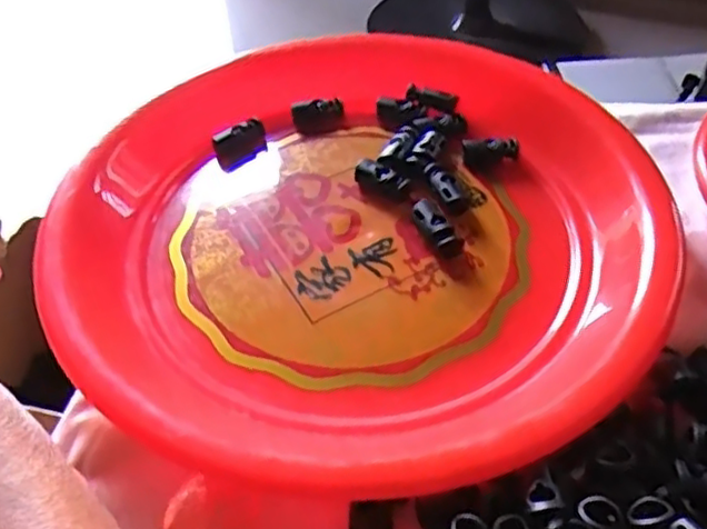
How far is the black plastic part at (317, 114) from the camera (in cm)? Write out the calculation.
Endpoints: (293, 121), (344, 110)
Physical span ≈ 2.8 cm
Apparent span = √((344 - 293)² + (121 - 110)²) = 52 px
Focal length ≈ 720 px
Distance = focal length × physical span / apparent span = 720 × 2.8 / 52 = 38.8 cm
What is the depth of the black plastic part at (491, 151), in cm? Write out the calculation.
Endpoints: (462, 154), (519, 152)
Physical span ≈ 2.8 cm
Apparent span = √((519 - 462)² + (154 - 152)²) = 57 px
Distance = focal length × physical span / apparent span = 720 × 2.8 / 57 = 35.4 cm
